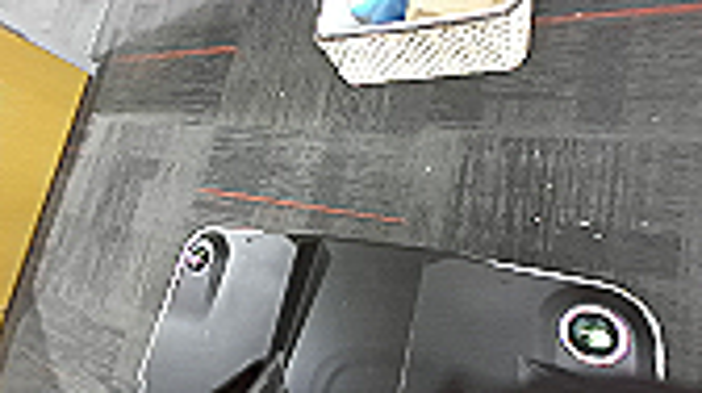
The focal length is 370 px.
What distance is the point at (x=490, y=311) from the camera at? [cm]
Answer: 40.3
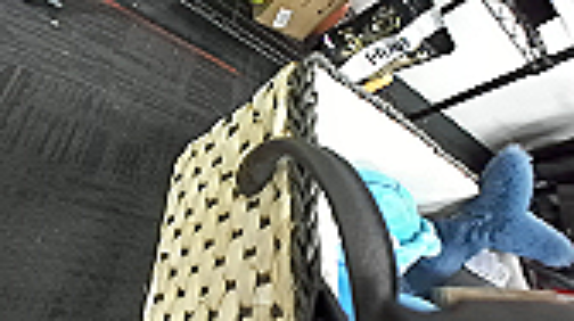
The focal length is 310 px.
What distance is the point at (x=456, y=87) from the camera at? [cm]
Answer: 132.1
